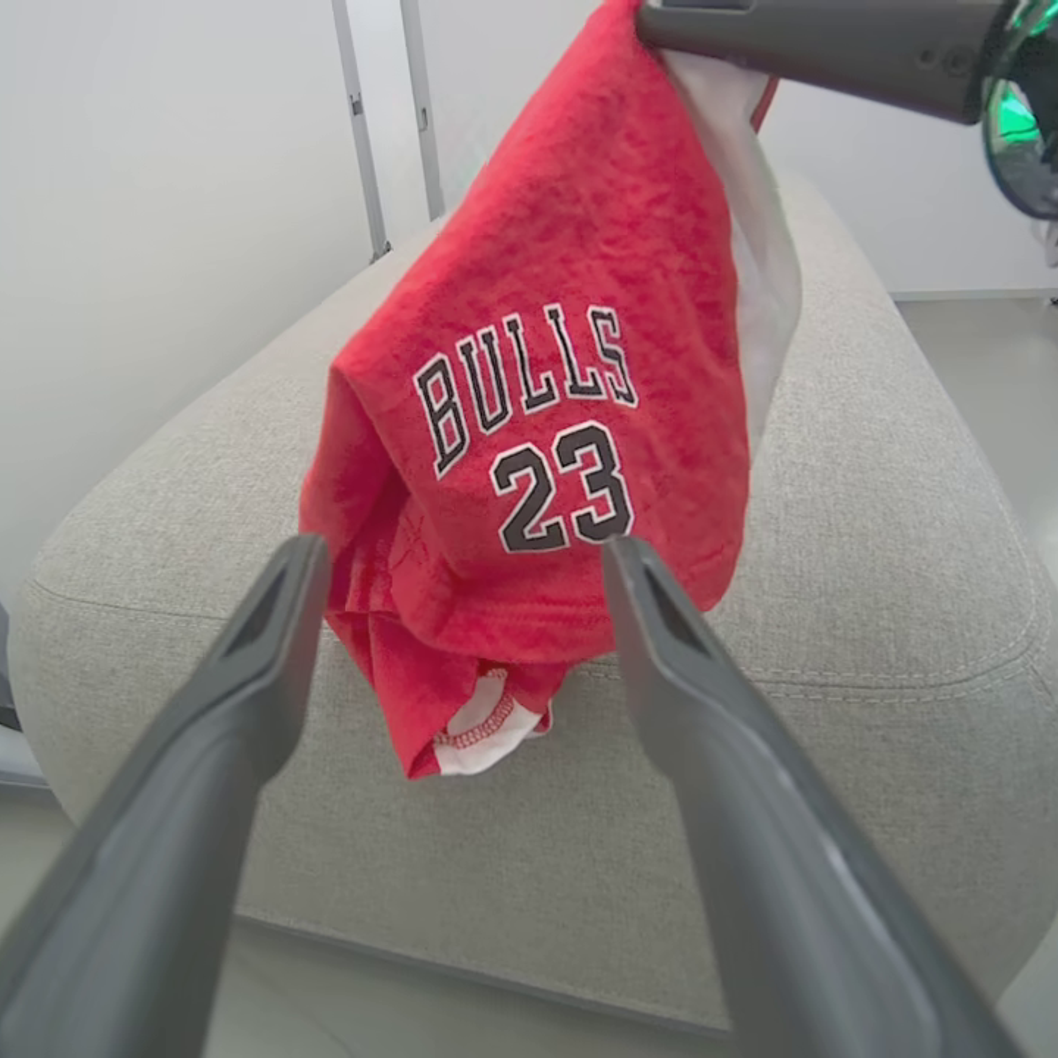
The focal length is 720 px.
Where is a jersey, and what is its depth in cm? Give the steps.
Pixel: (559, 413)
Opposite edges: (396, 284), (743, 540)
Span in pixels = sqrt((743 - 396)**2 + (540 - 284)**2) = 431 px
True span ~ 11.3 cm
Distance = focal length * true span / span in pixels = 720 * 11.3 / 431 = 18.9 cm
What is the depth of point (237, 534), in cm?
36.6
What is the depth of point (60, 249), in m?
0.715
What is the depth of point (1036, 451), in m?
0.927
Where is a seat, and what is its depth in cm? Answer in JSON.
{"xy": [870, 559], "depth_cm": 29.3}
